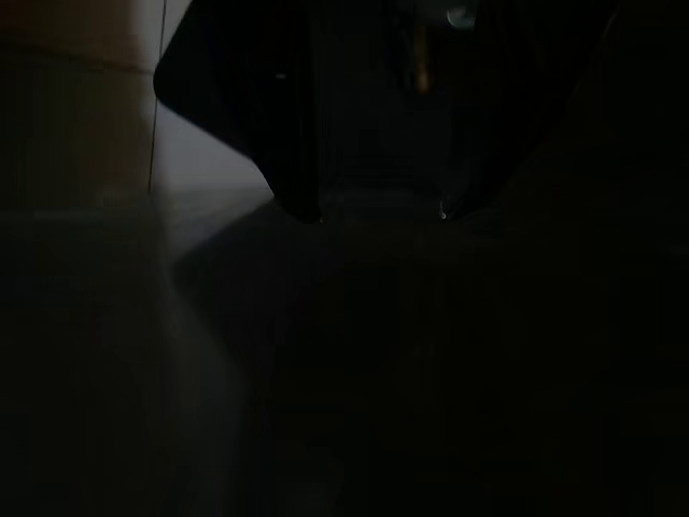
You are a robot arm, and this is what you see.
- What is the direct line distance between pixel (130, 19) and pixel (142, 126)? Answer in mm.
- About 157 mm.
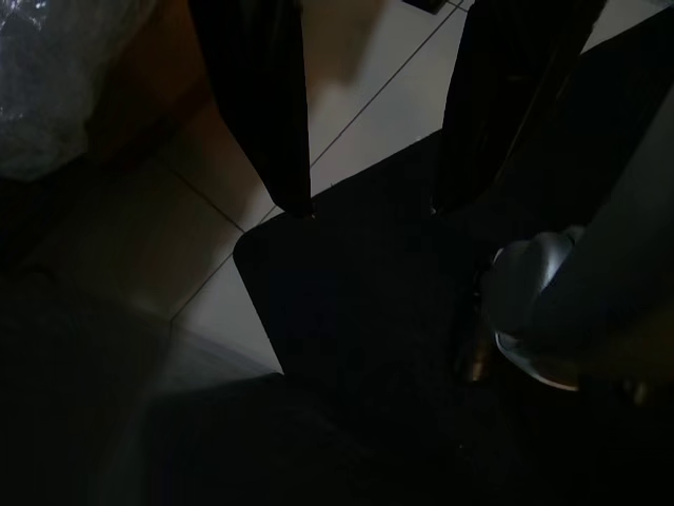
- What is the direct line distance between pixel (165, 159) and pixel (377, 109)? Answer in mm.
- About 424 mm.
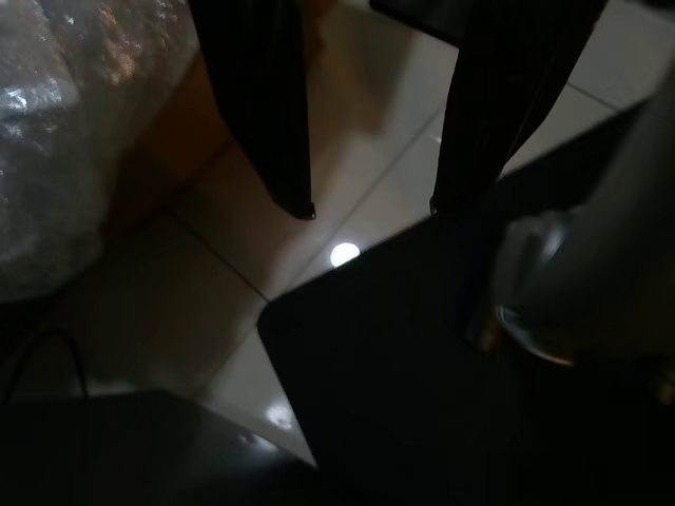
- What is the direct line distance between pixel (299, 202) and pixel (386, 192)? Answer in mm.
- About 594 mm.
